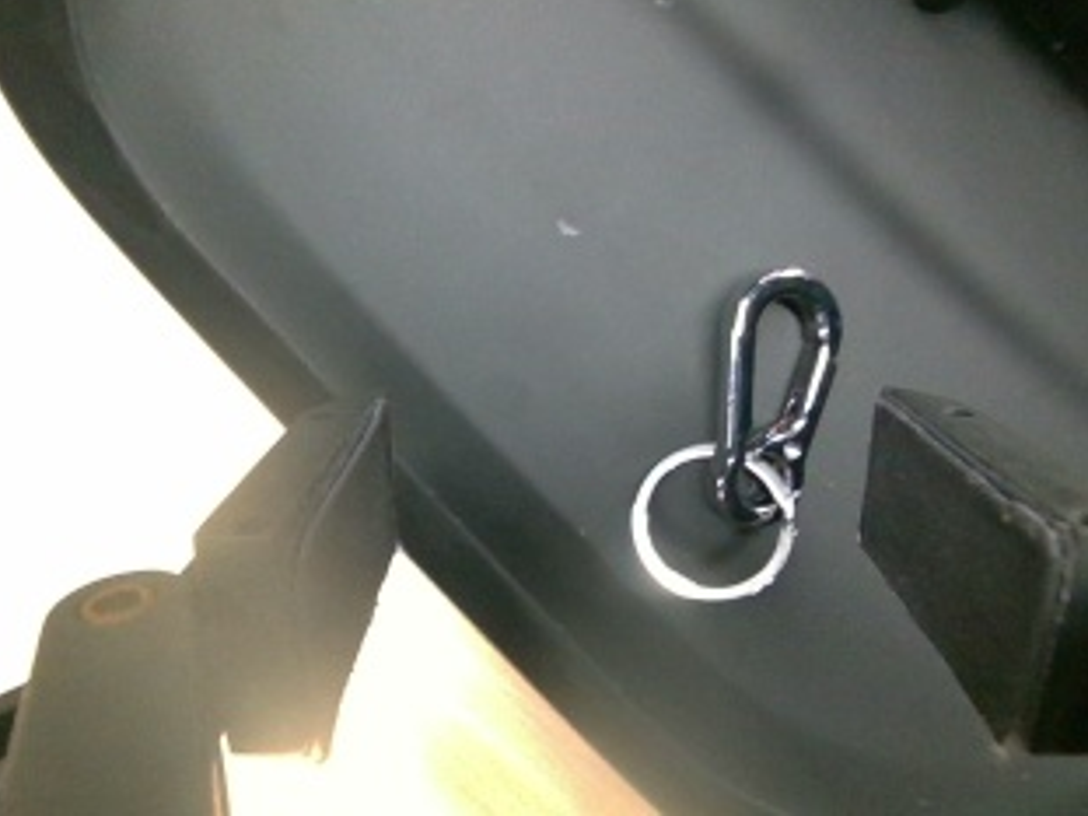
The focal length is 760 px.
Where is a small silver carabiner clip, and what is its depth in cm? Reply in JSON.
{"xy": [778, 443], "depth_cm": 14.8}
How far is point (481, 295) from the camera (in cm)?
15.1
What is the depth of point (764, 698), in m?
0.154
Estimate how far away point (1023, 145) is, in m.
0.147
